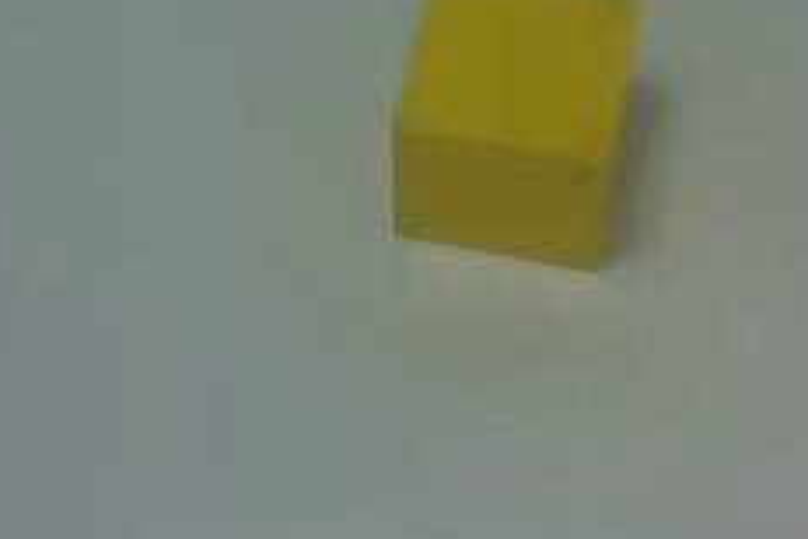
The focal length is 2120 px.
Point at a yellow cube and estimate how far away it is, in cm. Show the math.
Pixel: (515, 113)
Edges: (401, 93), (625, 130)
Size in pixels = sqrt((625 - 401)^2 + (130 - 93)^2) = 227 px
Actual size: about 4.1 cm
Depth = focal length * actual size / size in pixels = 2120 * 4.1 / 227 = 38.3 cm
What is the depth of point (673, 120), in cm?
42.8
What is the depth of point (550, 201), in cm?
39.4
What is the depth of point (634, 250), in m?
0.410
